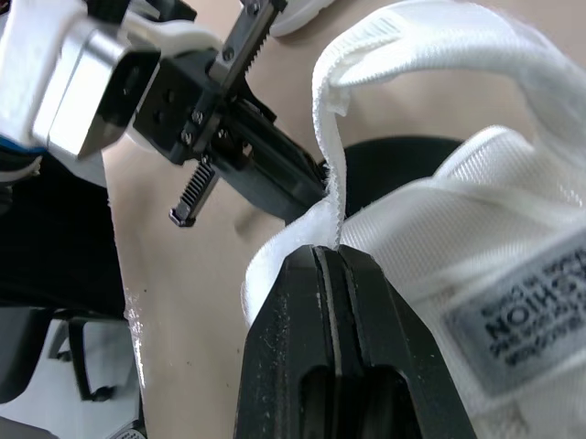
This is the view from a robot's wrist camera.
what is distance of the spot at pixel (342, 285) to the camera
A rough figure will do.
I'd say 0.07 m.
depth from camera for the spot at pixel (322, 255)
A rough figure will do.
Close to 0.08 m.
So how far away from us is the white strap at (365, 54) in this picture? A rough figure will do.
Approximately 0.09 m.
